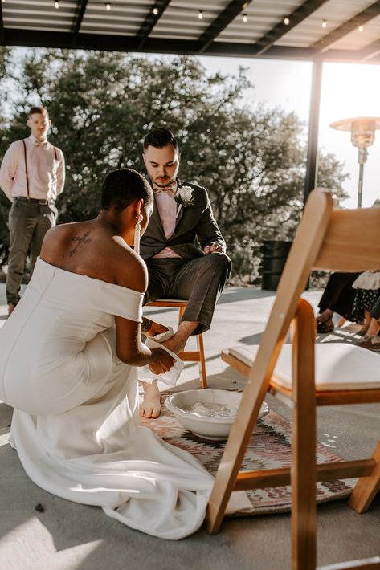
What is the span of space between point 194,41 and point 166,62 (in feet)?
17.4

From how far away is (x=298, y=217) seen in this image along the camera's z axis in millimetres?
12125

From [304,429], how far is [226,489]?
322 mm

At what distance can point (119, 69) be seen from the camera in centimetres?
1111

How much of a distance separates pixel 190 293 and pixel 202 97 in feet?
31.6

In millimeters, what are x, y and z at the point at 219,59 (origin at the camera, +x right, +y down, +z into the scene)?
(627, -4757, 11484)

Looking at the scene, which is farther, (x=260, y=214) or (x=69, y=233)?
(x=260, y=214)

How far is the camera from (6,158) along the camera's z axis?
4.92 m

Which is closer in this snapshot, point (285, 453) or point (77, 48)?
point (285, 453)

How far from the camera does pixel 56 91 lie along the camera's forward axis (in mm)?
11102

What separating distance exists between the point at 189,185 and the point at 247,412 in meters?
1.87

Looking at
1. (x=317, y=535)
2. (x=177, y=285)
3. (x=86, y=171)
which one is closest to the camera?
(x=317, y=535)

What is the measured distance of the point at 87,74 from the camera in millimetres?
11008

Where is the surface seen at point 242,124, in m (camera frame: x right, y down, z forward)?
(1.11, -3.44, 11.61)

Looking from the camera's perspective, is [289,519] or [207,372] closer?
[289,519]

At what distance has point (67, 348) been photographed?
1.79 m

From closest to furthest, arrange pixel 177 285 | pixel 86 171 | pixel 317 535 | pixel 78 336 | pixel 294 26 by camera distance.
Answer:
pixel 317 535 → pixel 78 336 → pixel 177 285 → pixel 294 26 → pixel 86 171

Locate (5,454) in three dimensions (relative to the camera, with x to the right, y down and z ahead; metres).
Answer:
(-0.66, 0.61, 1.95)

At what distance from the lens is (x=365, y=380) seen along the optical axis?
1.30 m

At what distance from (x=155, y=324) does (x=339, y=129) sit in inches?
192

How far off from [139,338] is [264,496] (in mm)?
639

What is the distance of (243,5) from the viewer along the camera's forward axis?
543 centimetres

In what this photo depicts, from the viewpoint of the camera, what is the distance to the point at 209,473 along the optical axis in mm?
1763
